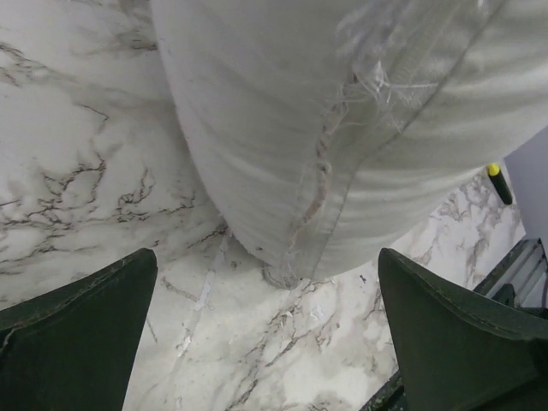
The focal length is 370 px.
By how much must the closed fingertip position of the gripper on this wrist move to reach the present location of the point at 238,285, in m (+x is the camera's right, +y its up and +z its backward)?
(-0.020, -0.032, -0.094)

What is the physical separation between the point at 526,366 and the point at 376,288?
291 mm

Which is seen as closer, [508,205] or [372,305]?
[372,305]

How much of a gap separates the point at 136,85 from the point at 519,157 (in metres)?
0.72

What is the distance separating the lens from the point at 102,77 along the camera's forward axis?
0.21 metres

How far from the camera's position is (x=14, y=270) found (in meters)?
0.17

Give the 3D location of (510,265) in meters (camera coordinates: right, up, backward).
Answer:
(0.382, -0.096, -0.579)

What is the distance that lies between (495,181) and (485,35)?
621 millimetres

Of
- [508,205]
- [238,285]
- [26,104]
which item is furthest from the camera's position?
[508,205]

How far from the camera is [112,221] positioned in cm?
19.9

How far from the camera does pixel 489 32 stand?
0.08m

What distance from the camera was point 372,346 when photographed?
31.9 cm

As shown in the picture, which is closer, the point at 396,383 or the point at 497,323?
the point at 497,323

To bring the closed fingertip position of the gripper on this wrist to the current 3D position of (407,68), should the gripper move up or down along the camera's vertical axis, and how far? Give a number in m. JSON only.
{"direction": "up", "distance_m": 0.055}

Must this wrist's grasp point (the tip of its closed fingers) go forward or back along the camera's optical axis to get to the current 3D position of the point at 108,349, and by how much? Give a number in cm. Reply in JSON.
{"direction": "back", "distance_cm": 4.1}

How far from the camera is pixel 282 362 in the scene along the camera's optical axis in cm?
25.2

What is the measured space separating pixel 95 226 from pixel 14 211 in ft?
0.12

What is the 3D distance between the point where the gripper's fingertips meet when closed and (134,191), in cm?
10.2

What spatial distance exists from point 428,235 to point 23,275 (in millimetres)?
390

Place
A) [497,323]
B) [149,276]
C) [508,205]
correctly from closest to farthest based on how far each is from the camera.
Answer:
[497,323] < [149,276] < [508,205]

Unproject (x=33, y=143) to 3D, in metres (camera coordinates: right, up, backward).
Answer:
(-0.117, 0.030, -0.183)

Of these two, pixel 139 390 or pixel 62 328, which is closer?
pixel 62 328

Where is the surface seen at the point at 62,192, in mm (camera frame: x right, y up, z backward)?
(-105, 7, -186)

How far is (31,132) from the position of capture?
18.3 centimetres

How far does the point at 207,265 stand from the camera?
23.1 cm

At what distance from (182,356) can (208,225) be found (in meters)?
0.08

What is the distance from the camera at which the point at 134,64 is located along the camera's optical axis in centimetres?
22.6
